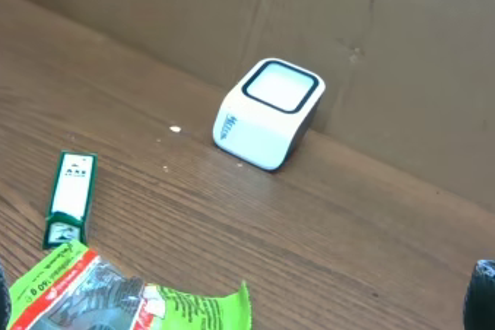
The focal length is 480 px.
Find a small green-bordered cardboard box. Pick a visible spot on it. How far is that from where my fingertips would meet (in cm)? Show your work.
Where the fingertips would meet: at (232, 286), depth ≈ 9.5 cm
Small green-bordered cardboard box: at (73, 181), depth ≈ 37.3 cm
Ahead = object depth - fingertip depth = 37.3 - 9.5 = 27.8 cm
Right of the fingertips ≈ -12.6 cm
Down from the fingertips ≈ 2.0 cm
Distance = sqrt(ahead^2 + right^2 + down^2) = sqrt(27.8^2 + (-12.6)^2 + 2.0^2) = 30.6 cm
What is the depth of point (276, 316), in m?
0.341
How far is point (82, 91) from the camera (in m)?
0.585
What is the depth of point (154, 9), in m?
0.749
